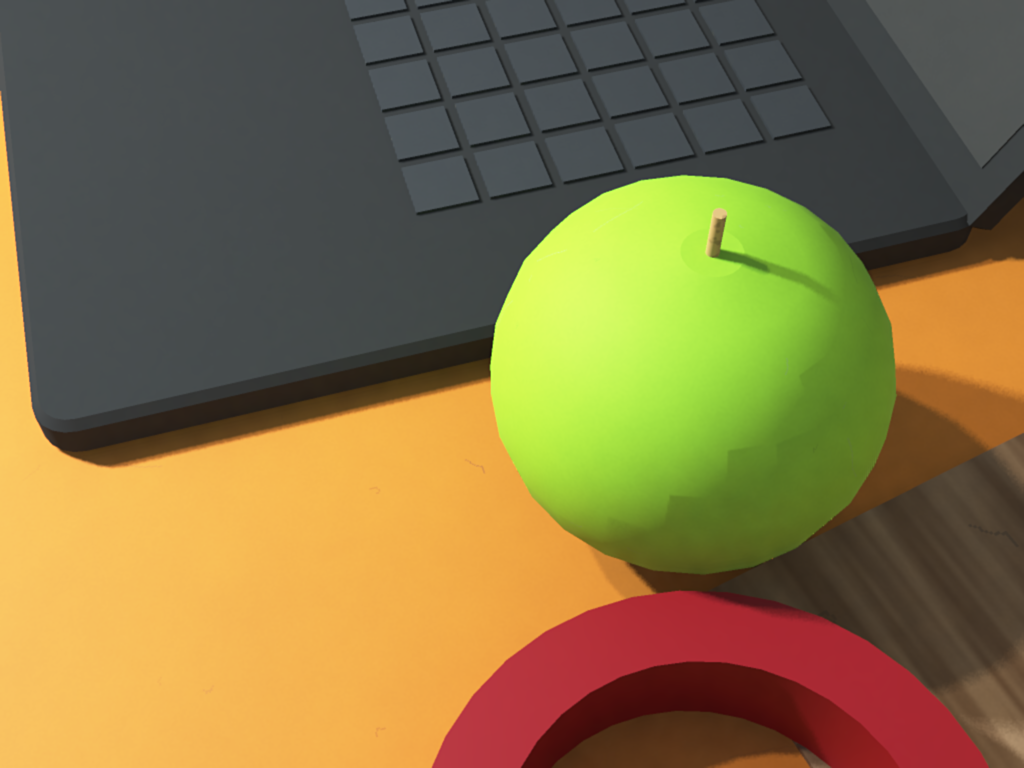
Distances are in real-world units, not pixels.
As the crow flies, pixel <394, 434> to pixel <196, 326> is 5 cm.
The depth of pixel <22, 751> is 26 cm.
The distance of pixel <22, 751> from pixel <419, 96> is about 19 cm.
The vector from pixel <854, 619> to pixel <257, 302> has a length of 15 cm.
